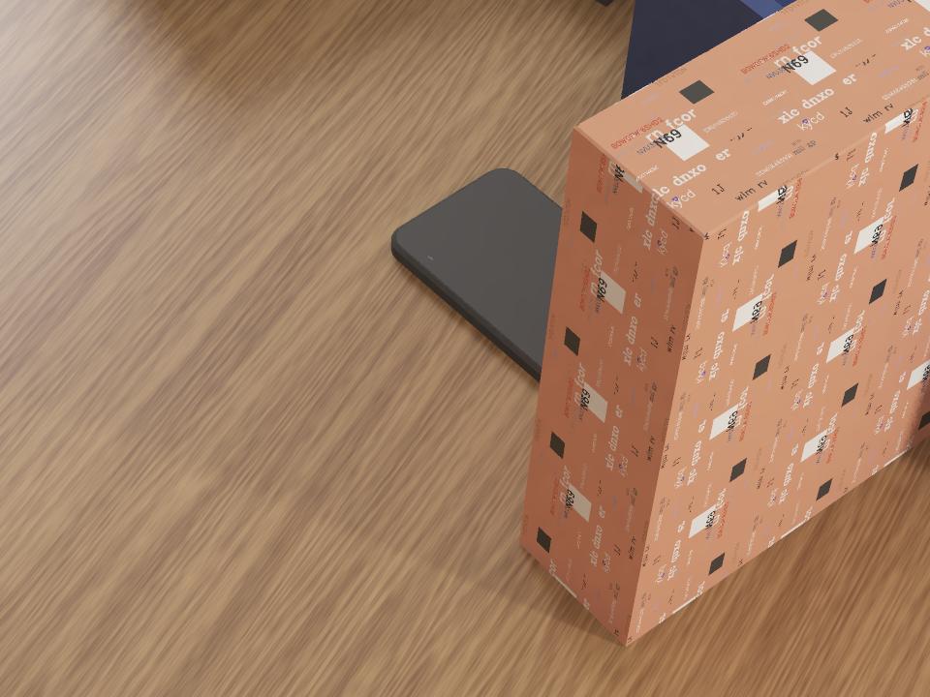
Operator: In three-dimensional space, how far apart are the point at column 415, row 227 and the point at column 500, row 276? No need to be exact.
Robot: 4 cm
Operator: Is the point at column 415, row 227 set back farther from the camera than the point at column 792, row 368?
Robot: yes
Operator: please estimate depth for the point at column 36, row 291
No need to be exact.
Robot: 106 cm
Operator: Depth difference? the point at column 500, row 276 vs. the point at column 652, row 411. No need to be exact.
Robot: 20 cm
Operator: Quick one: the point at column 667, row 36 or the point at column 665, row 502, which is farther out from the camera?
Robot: the point at column 667, row 36
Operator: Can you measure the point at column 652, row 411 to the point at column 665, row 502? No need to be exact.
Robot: 5 cm
